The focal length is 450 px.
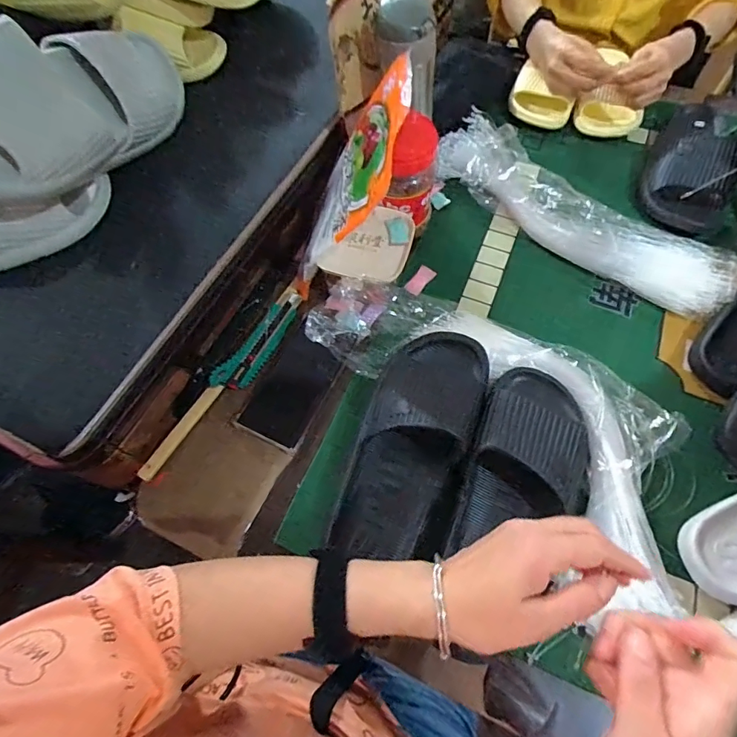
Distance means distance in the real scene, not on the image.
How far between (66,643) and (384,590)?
0.588 ft

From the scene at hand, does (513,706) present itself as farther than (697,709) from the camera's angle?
Yes

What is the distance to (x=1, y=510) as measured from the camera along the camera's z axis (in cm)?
51.7

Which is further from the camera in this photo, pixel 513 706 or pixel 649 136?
pixel 649 136

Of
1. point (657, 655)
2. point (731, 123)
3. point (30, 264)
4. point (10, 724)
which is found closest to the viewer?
point (10, 724)

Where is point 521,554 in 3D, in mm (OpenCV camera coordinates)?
(91, 110, 267)

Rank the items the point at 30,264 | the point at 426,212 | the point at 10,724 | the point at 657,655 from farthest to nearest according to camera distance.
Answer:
the point at 426,212 → the point at 30,264 → the point at 657,655 → the point at 10,724

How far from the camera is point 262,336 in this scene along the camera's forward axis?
0.54 m

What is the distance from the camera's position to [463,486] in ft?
1.43

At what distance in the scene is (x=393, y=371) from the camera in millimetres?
487

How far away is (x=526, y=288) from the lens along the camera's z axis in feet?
1.92

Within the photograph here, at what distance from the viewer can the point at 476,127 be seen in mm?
669

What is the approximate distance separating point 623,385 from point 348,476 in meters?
0.31

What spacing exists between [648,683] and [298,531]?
0.989 feet

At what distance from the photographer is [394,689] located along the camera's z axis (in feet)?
1.54

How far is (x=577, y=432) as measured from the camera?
457 mm

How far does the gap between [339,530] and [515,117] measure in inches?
27.56

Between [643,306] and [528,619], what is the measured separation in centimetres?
45.4

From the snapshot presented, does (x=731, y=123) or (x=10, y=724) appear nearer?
(x=10, y=724)

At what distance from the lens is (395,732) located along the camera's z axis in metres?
0.41

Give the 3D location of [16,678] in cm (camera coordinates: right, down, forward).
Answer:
(-17.1, 15.1, 22.0)

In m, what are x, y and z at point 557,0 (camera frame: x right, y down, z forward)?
(0.361, -0.702, 0.863)

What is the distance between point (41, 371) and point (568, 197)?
749mm
